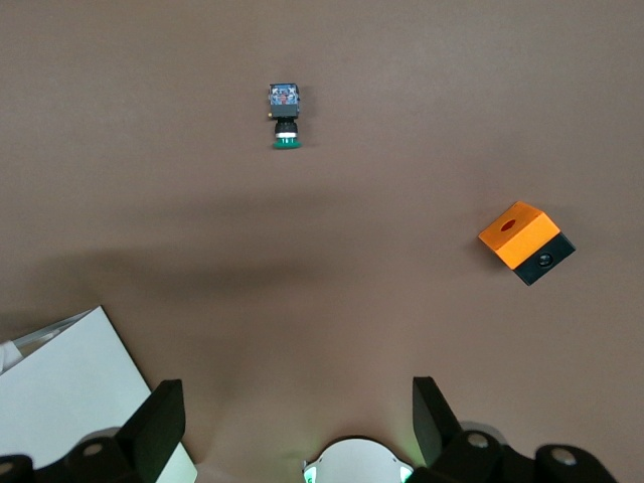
forward end effector travel left to the green-capped switch located at (285, 113) ... 35 centimeters
gripper tip distance to the orange box located at (523, 242) ... 40 centimeters
the green-capped switch located at (285, 113) side relative to gripper (left/right) ... left
